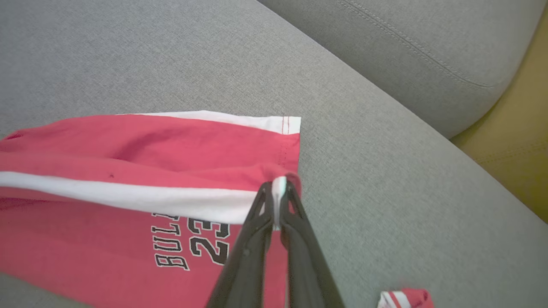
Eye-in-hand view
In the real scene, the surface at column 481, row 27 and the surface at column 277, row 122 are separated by 36.3 centimetres, point to point.
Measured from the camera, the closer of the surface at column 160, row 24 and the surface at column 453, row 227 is the surface at column 453, row 227.
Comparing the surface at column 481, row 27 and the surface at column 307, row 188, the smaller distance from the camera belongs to the surface at column 307, row 188.
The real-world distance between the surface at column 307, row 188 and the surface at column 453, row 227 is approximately 15.4 centimetres.
